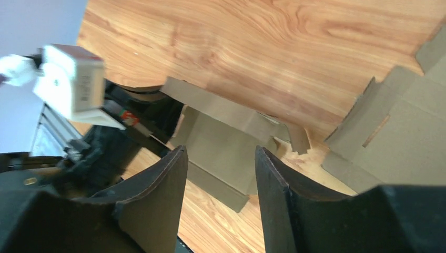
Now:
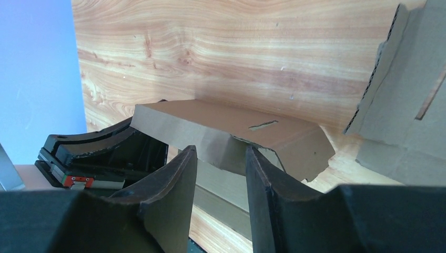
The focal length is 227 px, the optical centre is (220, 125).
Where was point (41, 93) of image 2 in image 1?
[27, 36]
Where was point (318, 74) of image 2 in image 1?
[311, 102]
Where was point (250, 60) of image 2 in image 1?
[264, 78]
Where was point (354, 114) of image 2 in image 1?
[328, 134]
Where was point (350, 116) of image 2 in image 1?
[324, 136]
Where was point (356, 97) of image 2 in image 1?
[331, 124]
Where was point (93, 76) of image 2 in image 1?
[95, 40]
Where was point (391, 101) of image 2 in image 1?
[351, 132]
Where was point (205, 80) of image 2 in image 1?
[221, 81]
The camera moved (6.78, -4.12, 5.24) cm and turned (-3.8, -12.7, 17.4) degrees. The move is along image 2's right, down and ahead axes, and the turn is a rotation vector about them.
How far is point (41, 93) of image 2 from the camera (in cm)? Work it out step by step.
Match in image 1: (27, 36)
Lens distortion: small
Corrected for the turn = (27, 36) rotated by (3.8, 12.7, -17.4) degrees = (82, 81)
Parallax in x = 82 - 41 = 41 px
Pixels from centre = 82 - 220 = -138 px
Depth = (focal length * move right - pixels from centre * move ahead) / parallax = (227 * 6.78 - (-138) * 5.24) / 41 = (1539.06 - (-723.12)) / 41 = 2262.18 / 41 = 55.2 cm
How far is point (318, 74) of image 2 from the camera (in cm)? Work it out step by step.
Match in image 1: (311, 102)
Lens distortion: small
Corrected for the turn = (311, 102) rotated by (3.8, 12.7, -17.4) degrees = (362, 45)
Parallax in x = 362 - 318 = 44 px
Pixels from centre = 362 - 220 = 142 px
Depth = (focal length * move right - pixels from centre * move ahead) / parallax = (227 * 6.78 - 142 * 5.24) / 44 = (1539.06 - 744.08) / 44 = 794.98 / 44 = 18.1 cm
